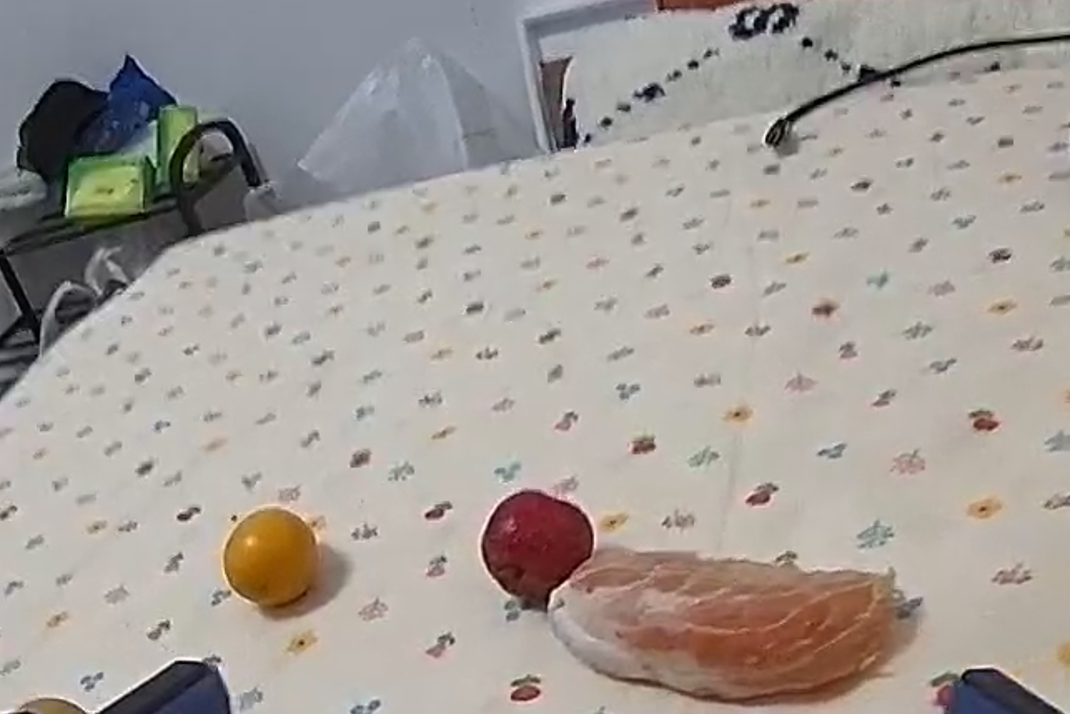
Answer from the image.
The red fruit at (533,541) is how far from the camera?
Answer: 0.273m
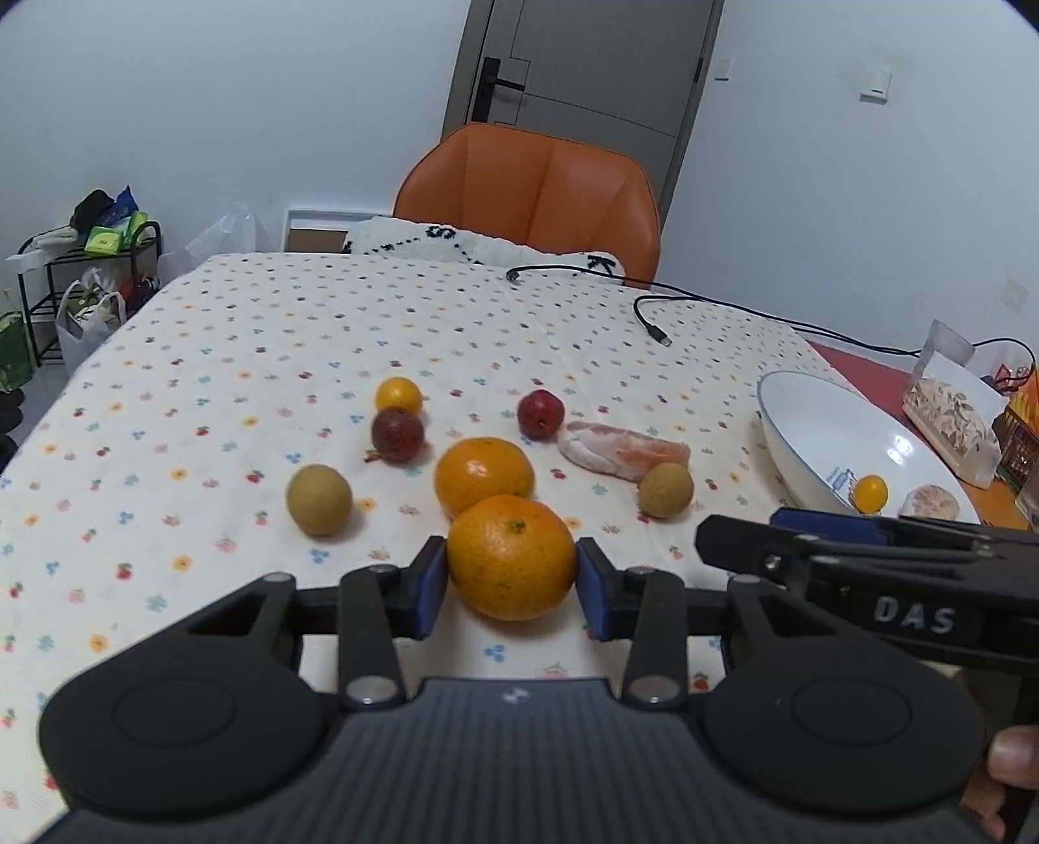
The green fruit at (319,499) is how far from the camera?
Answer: 0.165m
